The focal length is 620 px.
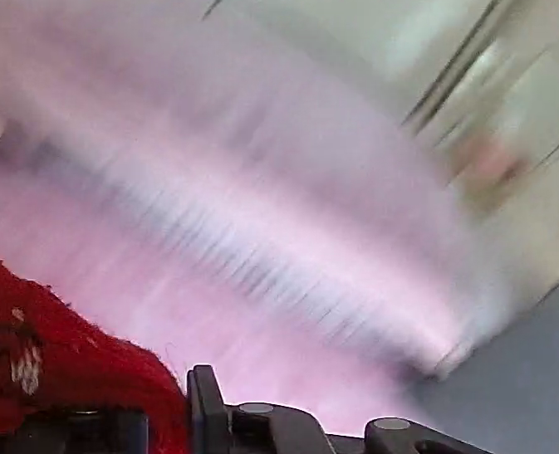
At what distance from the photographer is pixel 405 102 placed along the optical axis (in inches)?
82.58

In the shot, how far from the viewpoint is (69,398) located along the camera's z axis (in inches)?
3.72

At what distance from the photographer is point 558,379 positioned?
0.762 meters

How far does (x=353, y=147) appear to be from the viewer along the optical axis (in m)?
0.881

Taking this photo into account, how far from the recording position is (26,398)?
0.091 meters

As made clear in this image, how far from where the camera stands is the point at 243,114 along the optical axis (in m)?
0.796

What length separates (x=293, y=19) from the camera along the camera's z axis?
1.981 m
